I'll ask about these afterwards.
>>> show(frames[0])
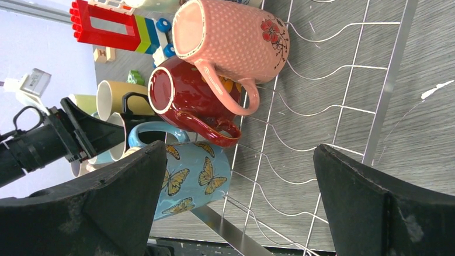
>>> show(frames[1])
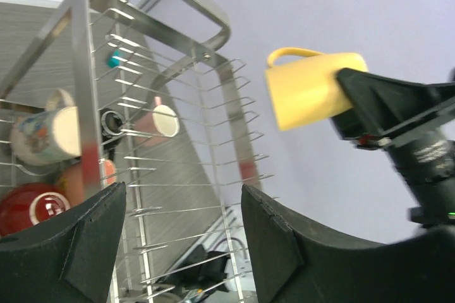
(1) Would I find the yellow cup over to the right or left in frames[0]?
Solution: left
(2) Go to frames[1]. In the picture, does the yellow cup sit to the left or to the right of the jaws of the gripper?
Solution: right
